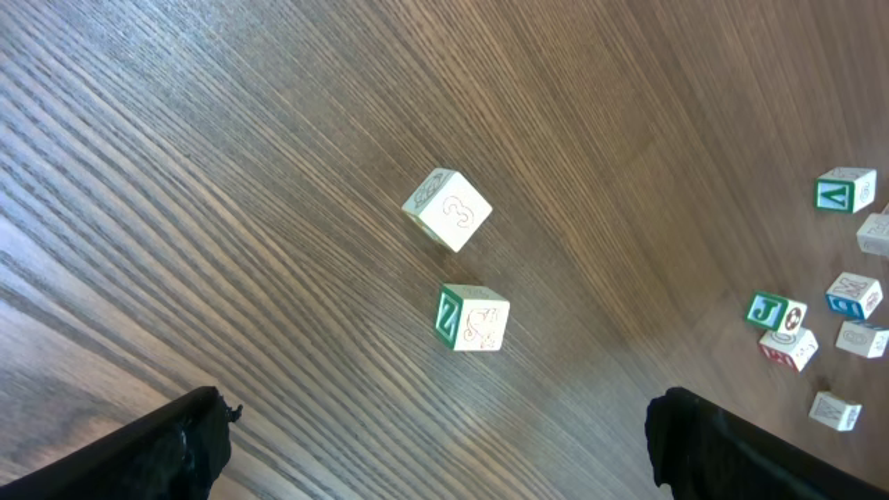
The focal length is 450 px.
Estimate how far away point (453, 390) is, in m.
0.289
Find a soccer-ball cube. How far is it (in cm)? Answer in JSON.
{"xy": [848, 185], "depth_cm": 37.4}
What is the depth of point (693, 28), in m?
0.300
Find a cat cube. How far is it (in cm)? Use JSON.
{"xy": [446, 206], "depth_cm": 22.3}
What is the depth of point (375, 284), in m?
0.250
